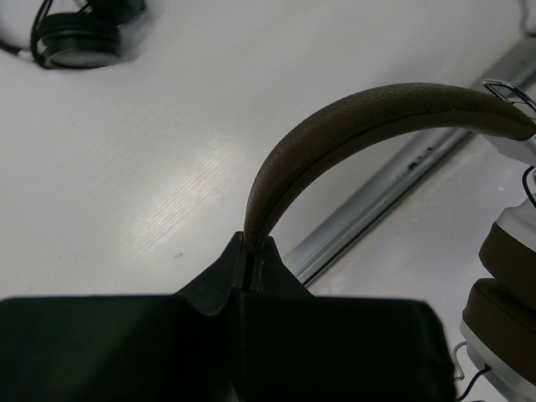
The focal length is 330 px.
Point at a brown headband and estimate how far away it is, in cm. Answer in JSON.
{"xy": [371, 116], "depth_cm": 10.7}
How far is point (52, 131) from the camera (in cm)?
34.6
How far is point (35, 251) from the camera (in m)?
0.362
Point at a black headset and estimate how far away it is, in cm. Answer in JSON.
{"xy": [82, 39], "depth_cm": 28.1}
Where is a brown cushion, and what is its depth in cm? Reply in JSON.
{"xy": [497, 318], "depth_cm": 16.1}
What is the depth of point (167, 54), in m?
0.339
